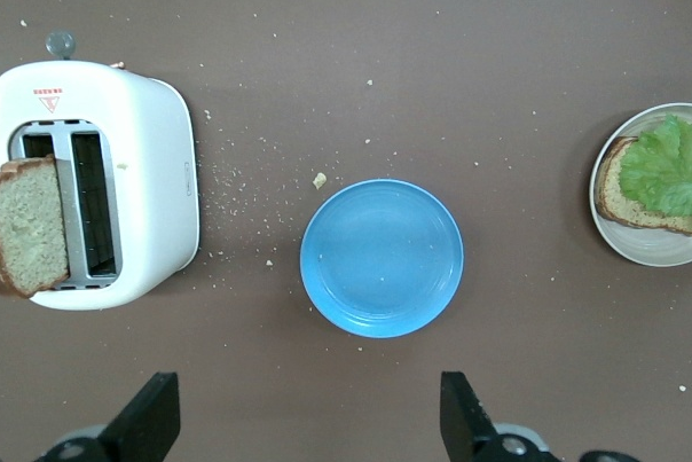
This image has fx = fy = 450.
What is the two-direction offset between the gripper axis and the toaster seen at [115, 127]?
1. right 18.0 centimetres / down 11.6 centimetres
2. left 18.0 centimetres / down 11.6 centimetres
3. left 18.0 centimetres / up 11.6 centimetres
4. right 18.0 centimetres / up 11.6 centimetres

3

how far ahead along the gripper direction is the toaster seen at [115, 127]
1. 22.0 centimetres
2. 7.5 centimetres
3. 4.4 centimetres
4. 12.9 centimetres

1

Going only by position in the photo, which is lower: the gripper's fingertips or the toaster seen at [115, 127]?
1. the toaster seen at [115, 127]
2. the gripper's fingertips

2

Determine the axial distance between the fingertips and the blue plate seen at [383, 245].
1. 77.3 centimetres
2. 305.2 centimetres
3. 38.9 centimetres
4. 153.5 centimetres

3

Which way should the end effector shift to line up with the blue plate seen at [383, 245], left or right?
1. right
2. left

1

